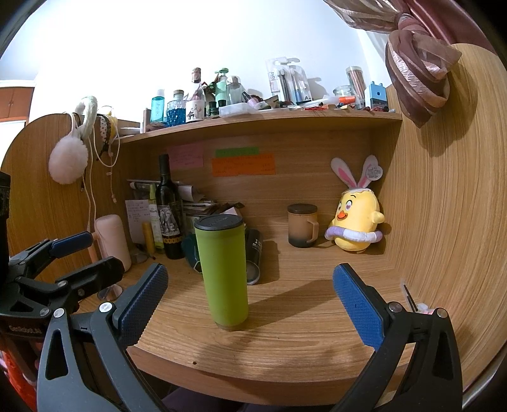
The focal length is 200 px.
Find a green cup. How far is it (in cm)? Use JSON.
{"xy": [219, 234], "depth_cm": 22.8}
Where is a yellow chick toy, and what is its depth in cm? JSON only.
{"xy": [352, 226], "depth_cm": 45.3}
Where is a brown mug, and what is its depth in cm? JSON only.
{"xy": [303, 225], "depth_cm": 53.9}
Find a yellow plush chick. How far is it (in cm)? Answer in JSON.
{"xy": [358, 212], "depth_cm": 45.2}
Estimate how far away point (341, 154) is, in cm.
55.7
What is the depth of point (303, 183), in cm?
60.8
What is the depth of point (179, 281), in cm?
42.3
